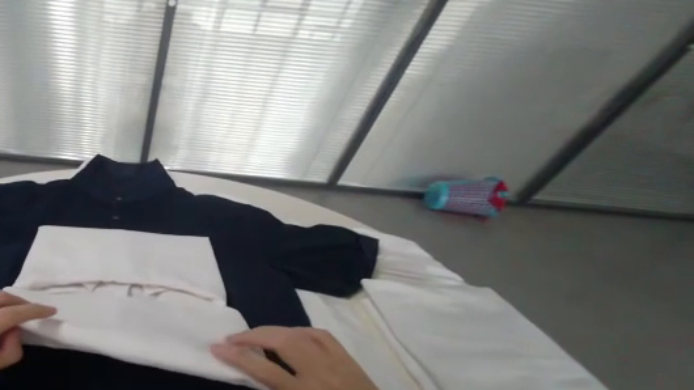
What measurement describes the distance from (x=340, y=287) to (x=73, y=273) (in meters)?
0.313

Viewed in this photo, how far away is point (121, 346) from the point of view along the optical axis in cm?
24.9

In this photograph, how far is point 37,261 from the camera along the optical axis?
0.366 m

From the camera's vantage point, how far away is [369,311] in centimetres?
51.6

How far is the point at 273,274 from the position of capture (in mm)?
521

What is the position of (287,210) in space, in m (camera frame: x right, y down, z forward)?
(-0.079, 0.031, 0.674)

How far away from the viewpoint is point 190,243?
0.498 metres

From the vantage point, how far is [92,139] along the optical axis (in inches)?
185.77

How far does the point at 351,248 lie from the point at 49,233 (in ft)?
1.277

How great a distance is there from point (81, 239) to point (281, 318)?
0.258m

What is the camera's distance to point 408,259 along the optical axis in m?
0.659

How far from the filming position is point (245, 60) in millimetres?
6877

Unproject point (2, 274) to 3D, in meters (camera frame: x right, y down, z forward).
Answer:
(-0.333, 0.110, 0.334)

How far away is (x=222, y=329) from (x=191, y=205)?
32.0 centimetres

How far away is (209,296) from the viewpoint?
16.56 inches

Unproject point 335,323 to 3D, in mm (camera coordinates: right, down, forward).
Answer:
(-7, 180, 483)
